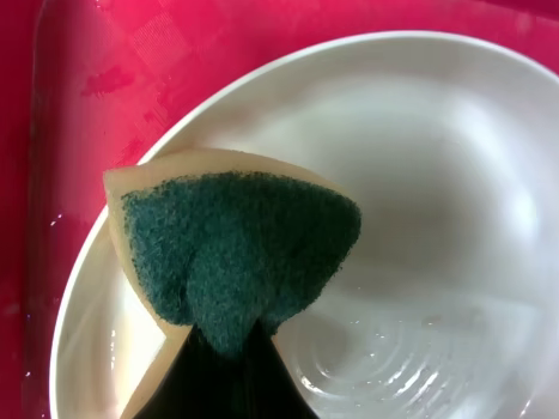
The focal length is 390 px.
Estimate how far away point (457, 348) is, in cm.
13.6
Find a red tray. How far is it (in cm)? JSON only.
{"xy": [105, 55], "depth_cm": 10.1}
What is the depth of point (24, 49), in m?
0.096
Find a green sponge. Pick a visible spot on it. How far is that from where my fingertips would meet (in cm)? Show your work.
Where the fingertips would meet: pixel (226, 342), depth ≈ 9.5 cm
Green sponge: pixel (242, 237), depth ≈ 8.5 cm
Ahead = object depth - fingertip depth = 8.5 - 9.5 = -1.0 cm
Right of the fingertips ≈ 0.4 cm
Down from the fingertips ≈ -2.7 cm
Distance = sqrt(ahead^2 + right^2 + down^2) = sqrt((-1.0)^2 + 0.4^2 + (-2.7)^2) = 2.9 cm
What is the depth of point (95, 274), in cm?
10.8
